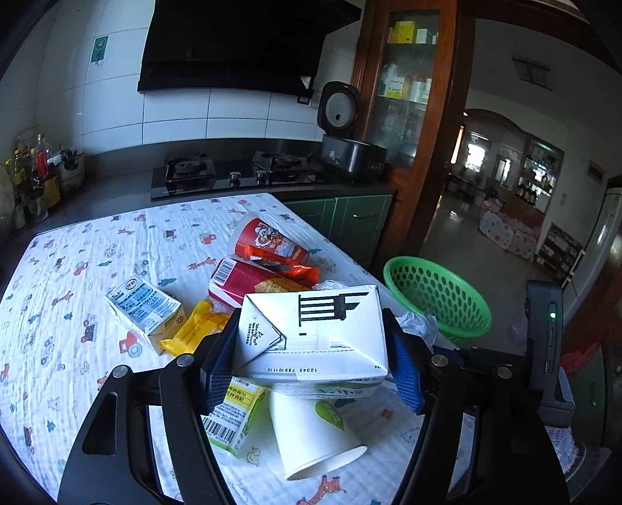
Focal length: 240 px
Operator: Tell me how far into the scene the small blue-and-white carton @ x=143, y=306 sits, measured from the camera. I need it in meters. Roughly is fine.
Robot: 0.24 m
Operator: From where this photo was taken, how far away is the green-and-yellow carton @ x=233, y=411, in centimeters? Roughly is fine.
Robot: 15 cm
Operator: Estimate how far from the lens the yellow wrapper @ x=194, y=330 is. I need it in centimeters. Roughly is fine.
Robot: 23 cm
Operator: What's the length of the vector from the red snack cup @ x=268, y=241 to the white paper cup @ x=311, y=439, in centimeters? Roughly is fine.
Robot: 28 cm
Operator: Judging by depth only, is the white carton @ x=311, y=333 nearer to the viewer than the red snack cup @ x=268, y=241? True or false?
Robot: True
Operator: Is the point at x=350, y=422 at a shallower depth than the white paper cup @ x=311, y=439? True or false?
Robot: False
